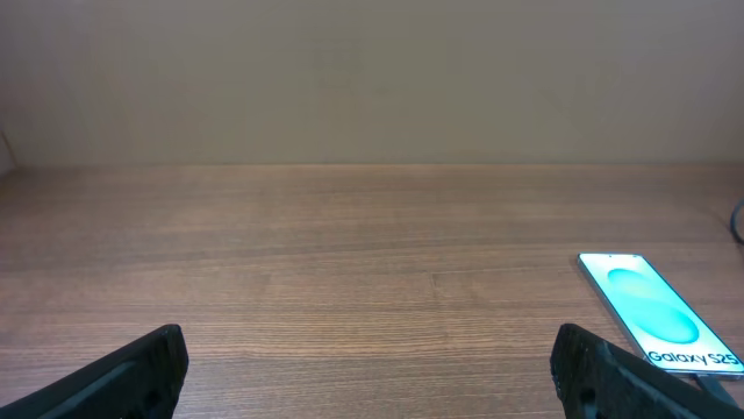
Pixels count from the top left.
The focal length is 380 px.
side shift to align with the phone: Right by 248 mm
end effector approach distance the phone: 161 mm
